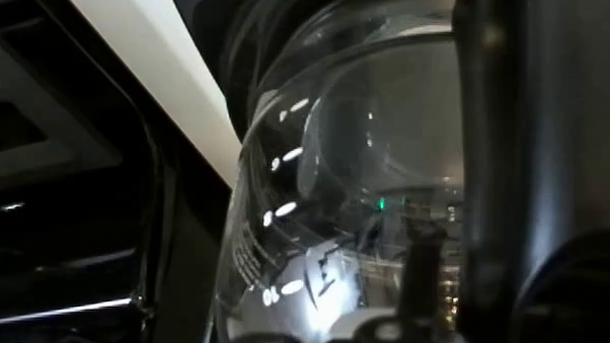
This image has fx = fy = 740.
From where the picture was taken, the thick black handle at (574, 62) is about 13.2 centimetres away.
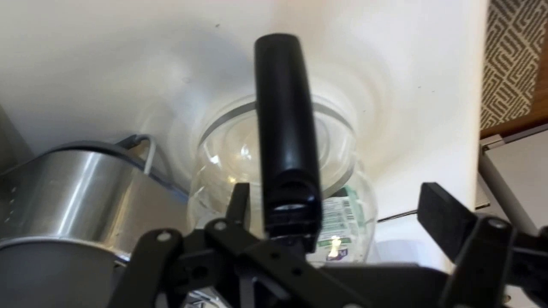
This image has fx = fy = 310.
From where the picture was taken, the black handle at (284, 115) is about 15.2 centimetres away.
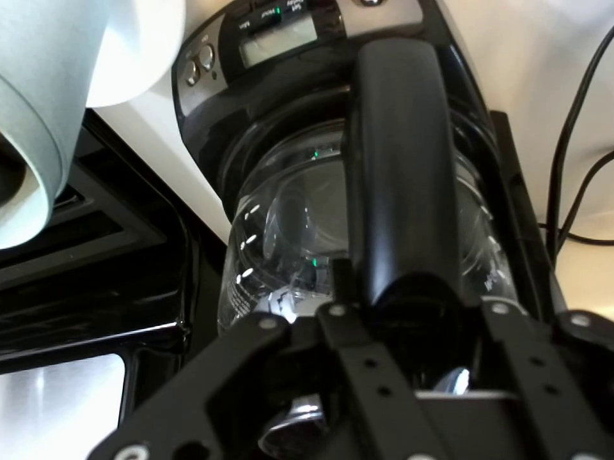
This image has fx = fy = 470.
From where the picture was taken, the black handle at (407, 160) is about 13.6 centimetres away.
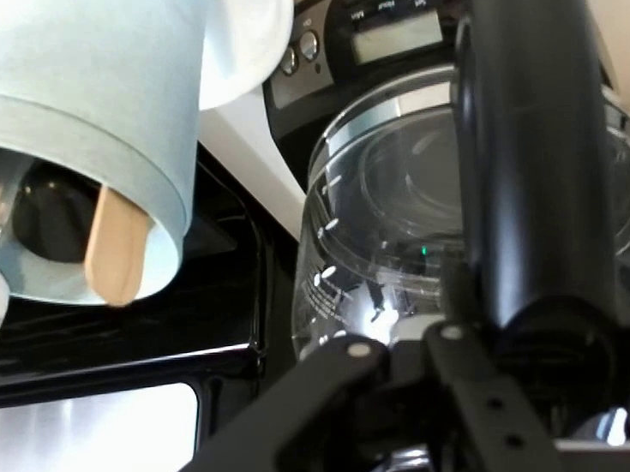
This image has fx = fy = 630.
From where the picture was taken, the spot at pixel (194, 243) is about 42.4 centimetres away.
